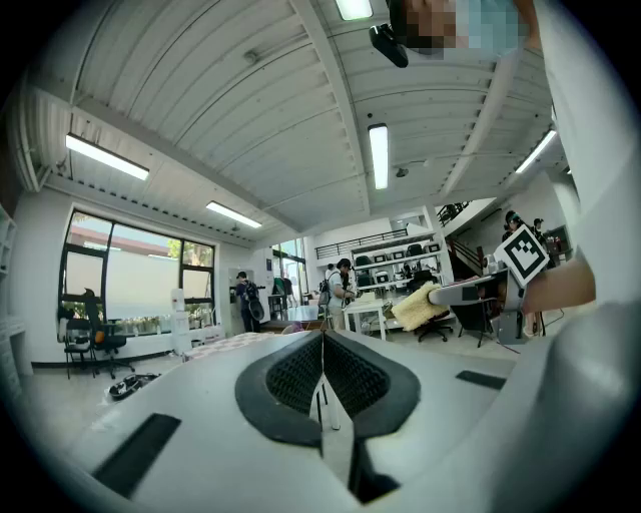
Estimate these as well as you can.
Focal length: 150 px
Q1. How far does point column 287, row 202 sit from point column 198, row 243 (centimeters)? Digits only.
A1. 270.0

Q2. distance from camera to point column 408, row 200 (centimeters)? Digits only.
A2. 332.7

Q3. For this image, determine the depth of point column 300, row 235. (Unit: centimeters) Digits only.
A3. 432.7

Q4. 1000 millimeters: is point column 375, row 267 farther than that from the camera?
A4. yep

